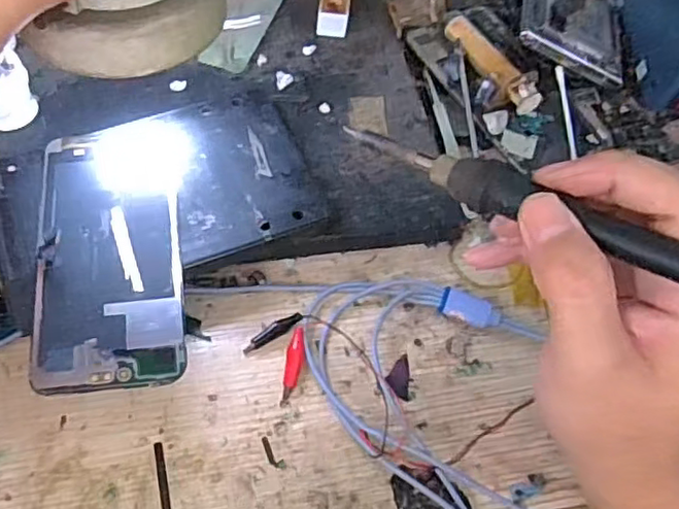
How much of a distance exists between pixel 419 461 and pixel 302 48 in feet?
0.922

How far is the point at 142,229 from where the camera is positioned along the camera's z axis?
334 mm

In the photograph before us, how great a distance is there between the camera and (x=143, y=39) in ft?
0.846

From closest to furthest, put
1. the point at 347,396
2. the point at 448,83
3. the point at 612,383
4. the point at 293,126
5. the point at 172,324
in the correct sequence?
1. the point at 612,383
2. the point at 172,324
3. the point at 347,396
4. the point at 293,126
5. the point at 448,83

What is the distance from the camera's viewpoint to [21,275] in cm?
31.5

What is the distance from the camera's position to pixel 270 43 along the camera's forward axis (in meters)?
0.447

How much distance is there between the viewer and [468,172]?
0.275 meters

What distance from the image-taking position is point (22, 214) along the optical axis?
33.2cm

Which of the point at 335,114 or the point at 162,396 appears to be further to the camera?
the point at 335,114

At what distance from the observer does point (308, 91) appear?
16.85 inches

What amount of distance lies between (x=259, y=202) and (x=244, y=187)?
14mm

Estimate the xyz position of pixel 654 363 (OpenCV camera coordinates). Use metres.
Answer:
(0.110, 0.039, 0.252)

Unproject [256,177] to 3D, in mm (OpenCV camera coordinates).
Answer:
(-49, -44, 365)

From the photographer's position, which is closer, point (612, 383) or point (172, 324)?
point (612, 383)

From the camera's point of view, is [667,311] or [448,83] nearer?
[667,311]

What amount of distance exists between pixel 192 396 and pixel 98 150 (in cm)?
15.1

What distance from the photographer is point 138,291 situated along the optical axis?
0.317 metres

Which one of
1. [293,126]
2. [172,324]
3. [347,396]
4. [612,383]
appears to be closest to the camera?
[612,383]

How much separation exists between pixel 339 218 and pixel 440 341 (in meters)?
0.088

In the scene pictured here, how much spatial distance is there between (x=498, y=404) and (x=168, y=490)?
0.174 m

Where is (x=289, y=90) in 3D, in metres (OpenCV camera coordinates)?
(-0.036, -0.108, 0.426)

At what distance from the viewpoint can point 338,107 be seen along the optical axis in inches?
16.75

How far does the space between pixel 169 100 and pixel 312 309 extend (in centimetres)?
16.9
